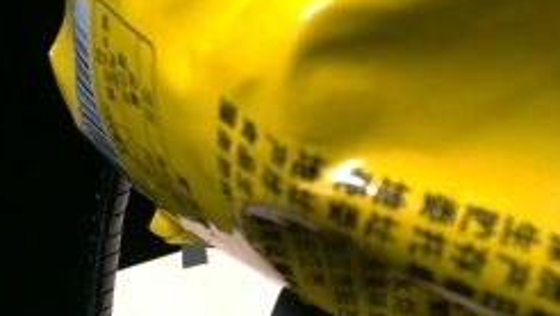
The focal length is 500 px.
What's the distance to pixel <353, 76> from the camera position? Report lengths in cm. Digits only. 5.1
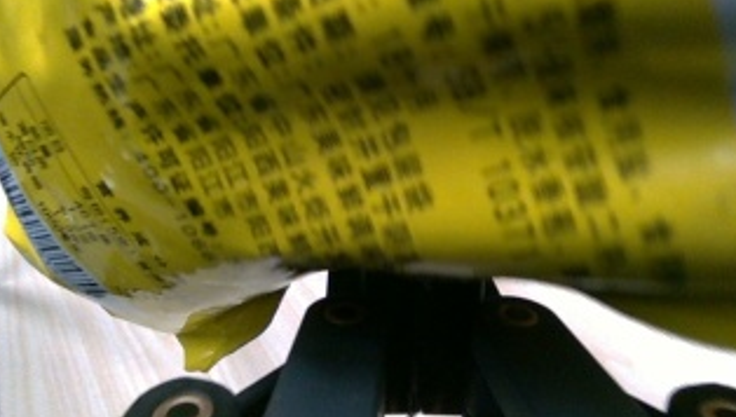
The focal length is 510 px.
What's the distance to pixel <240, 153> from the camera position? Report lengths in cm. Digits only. 6.7
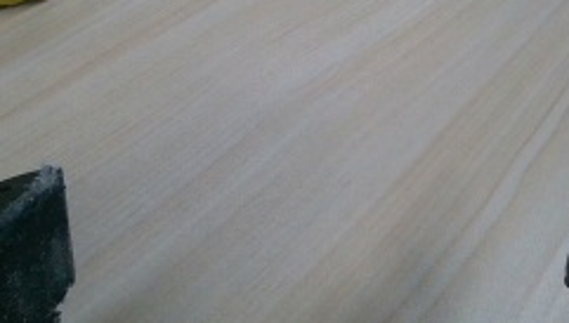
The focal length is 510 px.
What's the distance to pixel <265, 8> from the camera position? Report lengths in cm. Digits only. 17.3
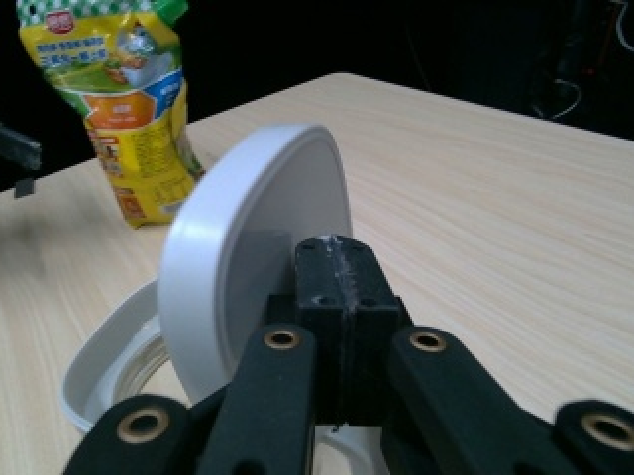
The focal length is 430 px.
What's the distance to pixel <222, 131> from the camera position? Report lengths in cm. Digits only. 57.6
